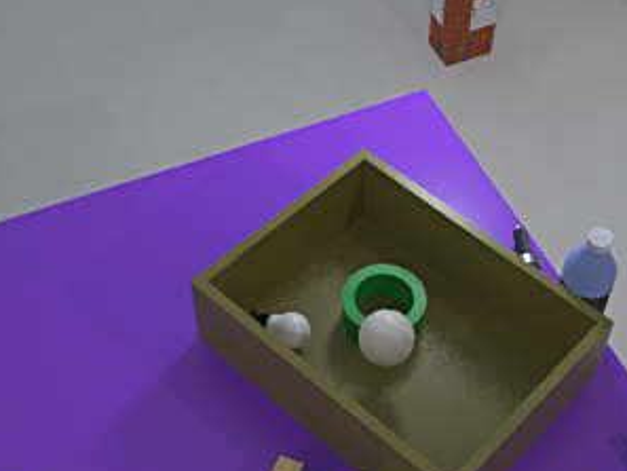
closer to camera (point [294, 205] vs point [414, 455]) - Point [414, 455].
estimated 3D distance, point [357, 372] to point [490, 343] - 0.18m.
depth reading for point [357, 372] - 1.38m.
